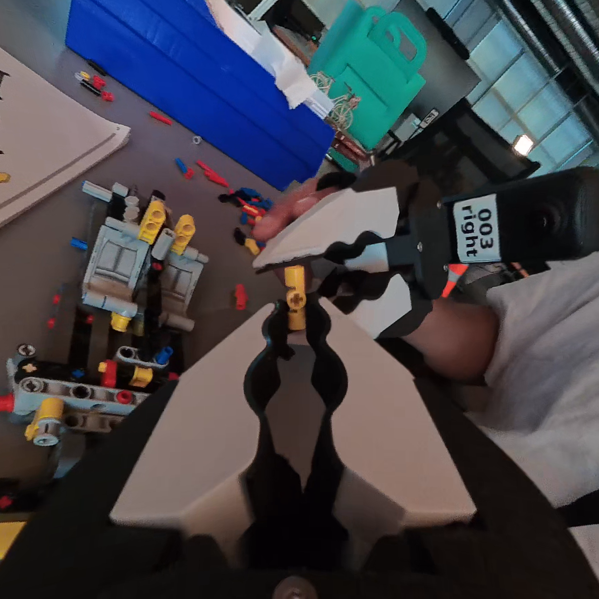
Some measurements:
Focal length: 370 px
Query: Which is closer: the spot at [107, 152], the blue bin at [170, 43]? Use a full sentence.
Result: Out of the spot at [107, 152] and the blue bin at [170, 43], closest to the camera is the spot at [107, 152].
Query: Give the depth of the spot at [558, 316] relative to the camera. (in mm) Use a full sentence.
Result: Relative to the camera, the spot at [558, 316] sits at a depth of 362 mm.
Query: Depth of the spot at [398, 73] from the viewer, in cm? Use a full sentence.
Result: The distance between the lens and the spot at [398, 73] is 124.2 cm.
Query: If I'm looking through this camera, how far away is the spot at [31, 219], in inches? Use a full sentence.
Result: The estimated depth of the spot at [31, 219] from the camera is 8.6 in.
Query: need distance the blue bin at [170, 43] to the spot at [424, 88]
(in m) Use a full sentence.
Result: The blue bin at [170, 43] and the spot at [424, 88] sit about 5.733 m from each other.
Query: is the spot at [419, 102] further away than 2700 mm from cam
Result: yes
